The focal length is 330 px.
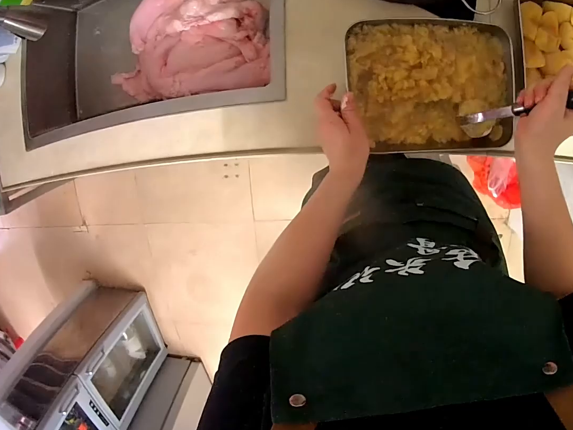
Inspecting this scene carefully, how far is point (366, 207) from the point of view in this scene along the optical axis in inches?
19.17

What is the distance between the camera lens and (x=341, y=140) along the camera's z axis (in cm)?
41.8

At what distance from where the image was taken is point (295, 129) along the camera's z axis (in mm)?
505

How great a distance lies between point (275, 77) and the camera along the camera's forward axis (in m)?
0.48

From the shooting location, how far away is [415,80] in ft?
1.38

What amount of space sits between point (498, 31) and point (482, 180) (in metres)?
0.74

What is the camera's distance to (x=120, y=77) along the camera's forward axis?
688mm

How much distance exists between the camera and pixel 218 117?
0.52 metres

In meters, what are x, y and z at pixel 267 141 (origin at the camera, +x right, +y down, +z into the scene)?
(-0.033, -0.117, 0.521)

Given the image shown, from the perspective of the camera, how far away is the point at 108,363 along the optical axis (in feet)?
4.81

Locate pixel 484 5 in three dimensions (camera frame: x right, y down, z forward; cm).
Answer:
(29.2, -34.8, 37.0)

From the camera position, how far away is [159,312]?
1721 millimetres

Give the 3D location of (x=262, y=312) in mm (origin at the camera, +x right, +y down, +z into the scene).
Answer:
(-26, 99, 326)

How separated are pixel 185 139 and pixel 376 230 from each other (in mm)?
351
